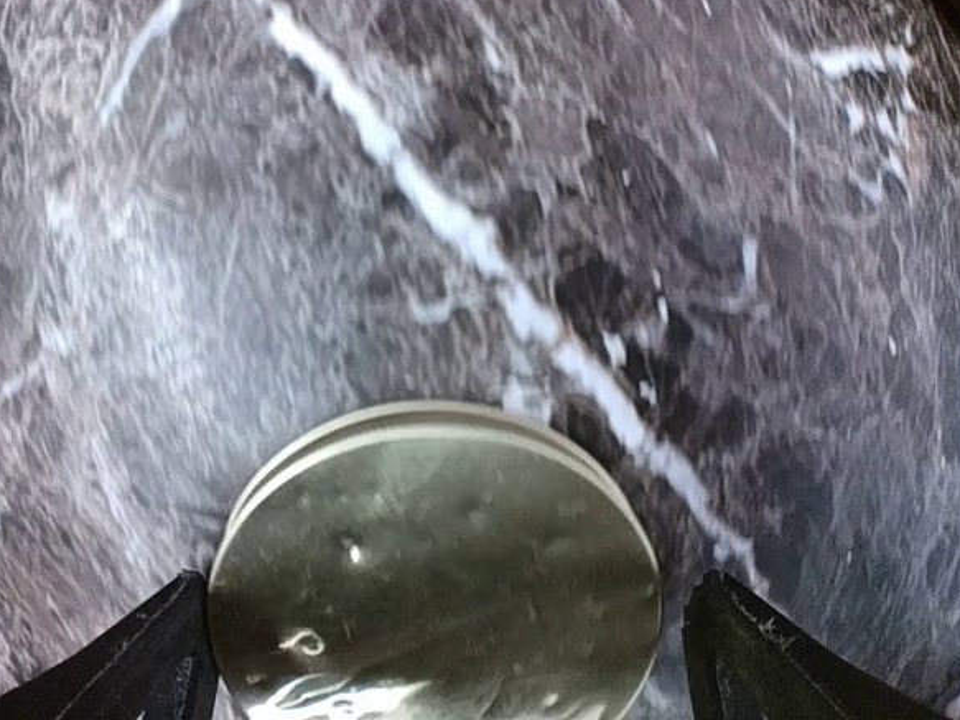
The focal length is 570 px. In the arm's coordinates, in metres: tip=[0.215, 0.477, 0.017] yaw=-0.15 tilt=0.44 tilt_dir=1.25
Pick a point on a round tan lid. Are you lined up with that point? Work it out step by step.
Round tan lid: at (433, 564)
Going straight down, the gripper lands at: (452, 612)
Gap right in the image ≈ -0.004 m
Gap up in the image ≈ 0.014 m
Image right, in the arm's axes = (cos(yaw), sin(yaw)) = (cos(-0.15), sin(-0.15)) = (0.989, -0.149)
Image up, in the arm's axes = (-sin(yaw), cos(yaw)) = (0.149, 0.989)
Move = gap right × image right + gap up × image up = -0.004 × (0.989, -0.149) + 0.014 × (0.149, 0.989) = (-0.002, 0.014) m
Goal = tip + move = (0.215, 0.477) + (-0.002, 0.014) = (0.213, 0.491) m
Length of the move = √((-0.002)² + 0.014²) = 0.014 m
Lined up (within 0.02 m)? 0.014 < 0.02, so yes
